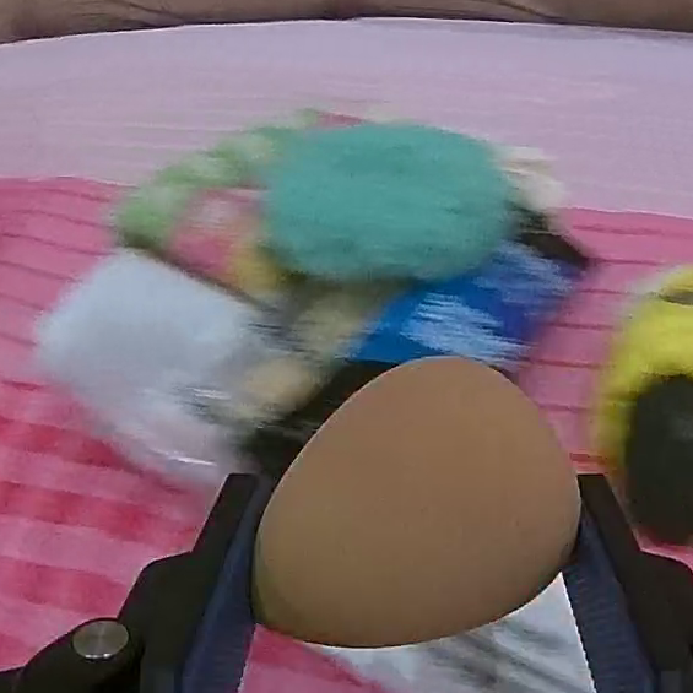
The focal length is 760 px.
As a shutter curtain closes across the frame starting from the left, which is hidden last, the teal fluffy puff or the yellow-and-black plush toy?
the yellow-and-black plush toy
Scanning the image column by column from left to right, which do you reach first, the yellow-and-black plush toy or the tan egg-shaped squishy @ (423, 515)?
the tan egg-shaped squishy
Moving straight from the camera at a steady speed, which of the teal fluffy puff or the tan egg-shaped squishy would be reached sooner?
the tan egg-shaped squishy
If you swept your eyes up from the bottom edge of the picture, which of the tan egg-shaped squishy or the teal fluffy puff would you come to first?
the tan egg-shaped squishy
